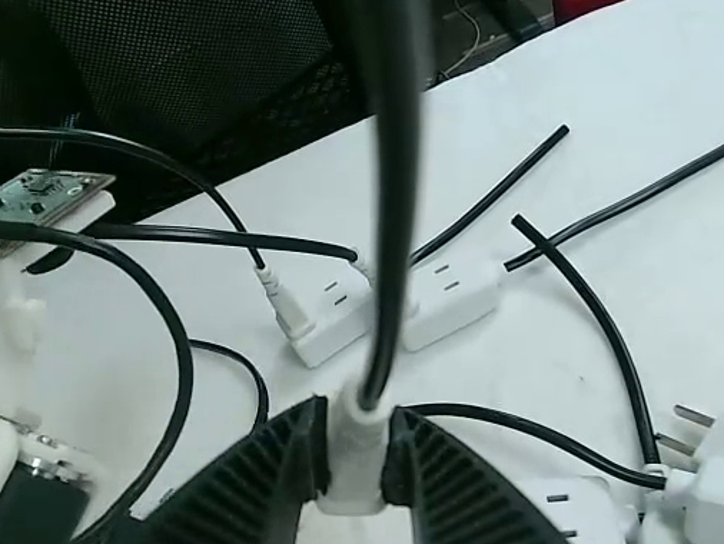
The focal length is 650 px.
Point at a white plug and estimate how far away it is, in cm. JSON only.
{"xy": [354, 481], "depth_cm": 12.7}
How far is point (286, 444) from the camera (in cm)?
11.5
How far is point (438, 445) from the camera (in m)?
0.115
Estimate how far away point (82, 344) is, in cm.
39.1
